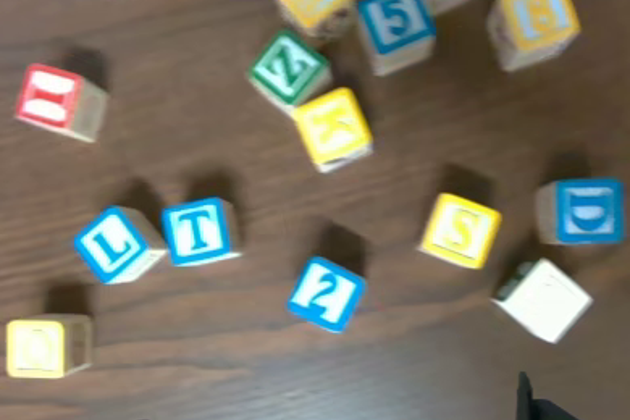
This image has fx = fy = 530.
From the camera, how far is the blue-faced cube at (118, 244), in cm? 26.9
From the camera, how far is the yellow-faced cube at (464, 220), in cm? 25.7
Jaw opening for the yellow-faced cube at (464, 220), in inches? 1.2
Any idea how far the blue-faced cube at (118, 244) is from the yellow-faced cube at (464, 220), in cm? 17.5
